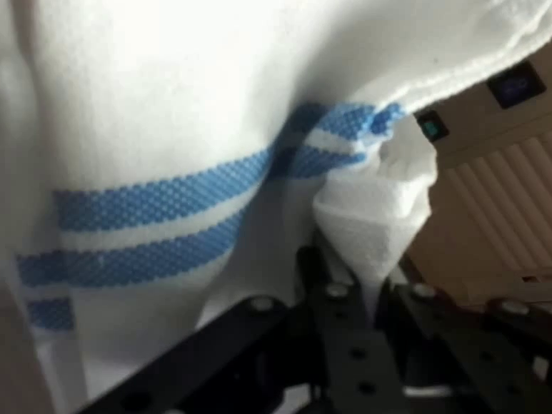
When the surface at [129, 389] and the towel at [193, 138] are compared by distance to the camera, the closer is the surface at [129, 389].
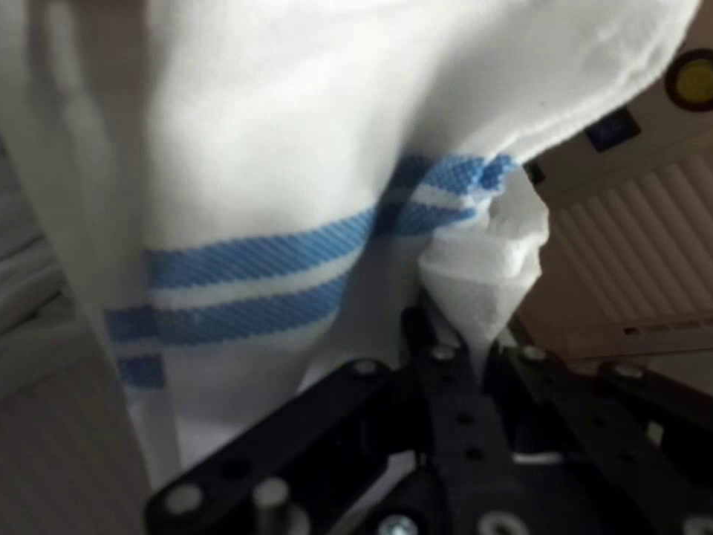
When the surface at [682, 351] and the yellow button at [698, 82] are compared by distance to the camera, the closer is the yellow button at [698, 82].
